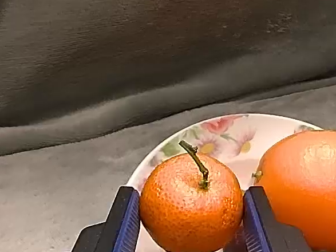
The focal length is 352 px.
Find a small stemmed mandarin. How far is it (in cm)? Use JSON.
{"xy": [190, 209], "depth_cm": 10.6}
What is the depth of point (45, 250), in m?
0.155
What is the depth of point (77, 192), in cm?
18.5
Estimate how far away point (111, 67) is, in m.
0.204
